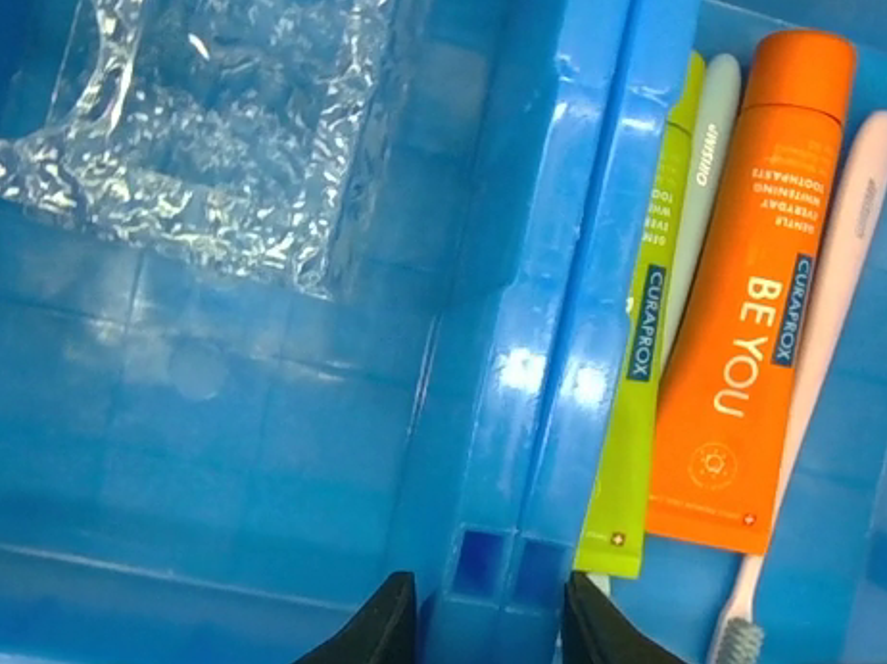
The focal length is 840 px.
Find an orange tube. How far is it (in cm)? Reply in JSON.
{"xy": [728, 379], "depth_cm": 23.7}
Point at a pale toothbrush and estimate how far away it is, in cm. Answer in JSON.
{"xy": [863, 185], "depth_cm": 25.0}
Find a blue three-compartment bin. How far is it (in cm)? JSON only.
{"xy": [48, 453], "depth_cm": 23.2}
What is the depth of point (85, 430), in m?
0.235
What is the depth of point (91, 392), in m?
0.235
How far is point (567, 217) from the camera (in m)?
0.130
